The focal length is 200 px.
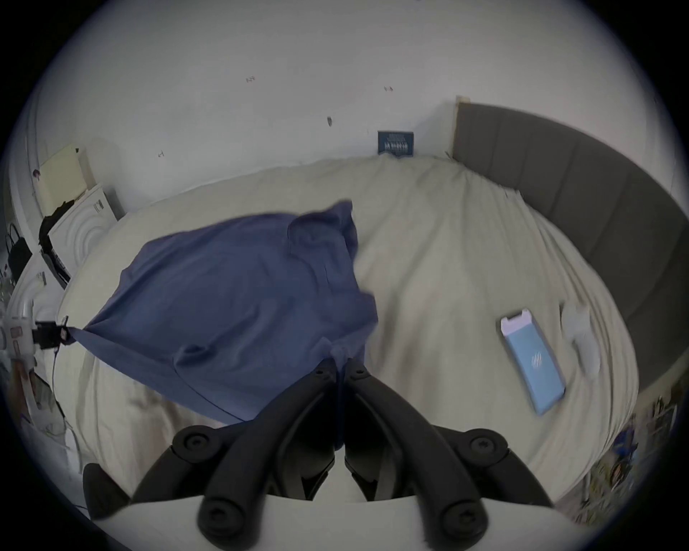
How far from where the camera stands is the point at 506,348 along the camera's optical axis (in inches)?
7.63

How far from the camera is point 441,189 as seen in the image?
0.473 m

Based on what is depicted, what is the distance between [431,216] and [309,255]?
26.7cm

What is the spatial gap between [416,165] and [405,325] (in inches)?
26.03

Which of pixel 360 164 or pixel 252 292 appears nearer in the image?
pixel 252 292

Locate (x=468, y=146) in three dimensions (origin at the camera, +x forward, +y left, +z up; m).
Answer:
(0.615, -0.500, 0.525)

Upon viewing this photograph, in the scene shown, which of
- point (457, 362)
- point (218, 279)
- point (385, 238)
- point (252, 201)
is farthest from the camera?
point (252, 201)

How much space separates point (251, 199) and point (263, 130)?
526 mm

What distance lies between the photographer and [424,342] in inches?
8.56

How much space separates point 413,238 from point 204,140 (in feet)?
3.641

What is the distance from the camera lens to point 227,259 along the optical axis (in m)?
0.281

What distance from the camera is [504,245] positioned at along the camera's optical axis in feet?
1.005

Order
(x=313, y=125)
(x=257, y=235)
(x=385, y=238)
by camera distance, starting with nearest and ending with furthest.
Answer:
(x=257, y=235) < (x=385, y=238) < (x=313, y=125)

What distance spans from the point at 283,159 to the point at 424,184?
702 millimetres

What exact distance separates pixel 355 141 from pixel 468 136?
510 millimetres

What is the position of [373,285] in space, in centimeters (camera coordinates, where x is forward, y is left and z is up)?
(27.8, -3.9, -1.3)

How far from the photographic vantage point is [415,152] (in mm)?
858

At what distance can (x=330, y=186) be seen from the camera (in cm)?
52.8

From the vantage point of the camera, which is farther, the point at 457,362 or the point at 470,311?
the point at 470,311

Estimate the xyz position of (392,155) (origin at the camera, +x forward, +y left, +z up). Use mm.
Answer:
(824, -221, 562)

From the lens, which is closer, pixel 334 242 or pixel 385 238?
pixel 334 242

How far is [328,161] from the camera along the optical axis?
734 millimetres

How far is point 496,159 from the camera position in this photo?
0.475 m
